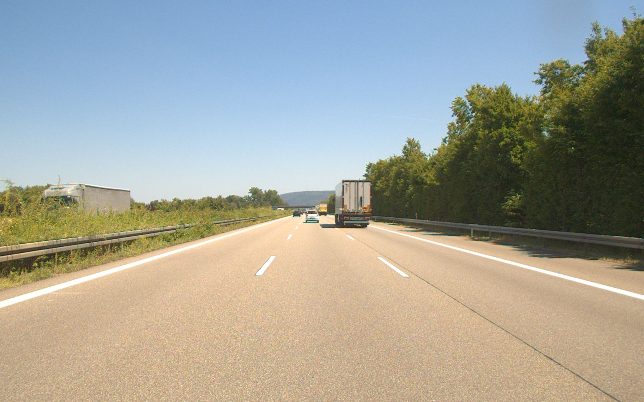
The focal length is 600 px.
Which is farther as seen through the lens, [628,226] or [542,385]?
[628,226]

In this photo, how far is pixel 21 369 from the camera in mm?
5687

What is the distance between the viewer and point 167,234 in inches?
996

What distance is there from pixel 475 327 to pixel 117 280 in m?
8.00

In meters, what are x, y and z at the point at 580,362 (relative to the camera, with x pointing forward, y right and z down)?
(6.11, 2.63, 1.57)

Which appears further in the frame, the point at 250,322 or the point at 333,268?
the point at 333,268

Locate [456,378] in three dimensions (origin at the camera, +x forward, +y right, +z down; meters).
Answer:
(5.48, 1.23, 1.55)

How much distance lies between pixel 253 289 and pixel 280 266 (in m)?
4.62

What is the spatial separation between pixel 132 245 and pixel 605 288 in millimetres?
15555

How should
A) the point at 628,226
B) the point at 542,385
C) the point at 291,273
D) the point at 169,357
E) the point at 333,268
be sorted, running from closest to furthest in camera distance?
the point at 542,385 < the point at 169,357 < the point at 291,273 < the point at 333,268 < the point at 628,226

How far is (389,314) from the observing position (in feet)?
29.3

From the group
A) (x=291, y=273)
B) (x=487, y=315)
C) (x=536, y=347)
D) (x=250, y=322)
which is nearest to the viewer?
(x=536, y=347)

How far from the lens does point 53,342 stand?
6856mm

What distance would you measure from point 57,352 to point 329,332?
3129 millimetres

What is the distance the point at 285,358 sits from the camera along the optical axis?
621cm

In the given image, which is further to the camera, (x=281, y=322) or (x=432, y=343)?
(x=281, y=322)

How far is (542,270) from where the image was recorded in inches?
619

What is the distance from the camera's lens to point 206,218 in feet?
119

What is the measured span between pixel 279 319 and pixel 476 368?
3300 mm

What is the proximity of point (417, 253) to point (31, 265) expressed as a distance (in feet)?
41.4

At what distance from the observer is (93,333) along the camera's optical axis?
744 centimetres

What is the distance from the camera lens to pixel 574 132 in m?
27.8

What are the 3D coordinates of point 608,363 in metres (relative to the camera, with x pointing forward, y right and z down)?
(6.08, 2.90, 1.57)
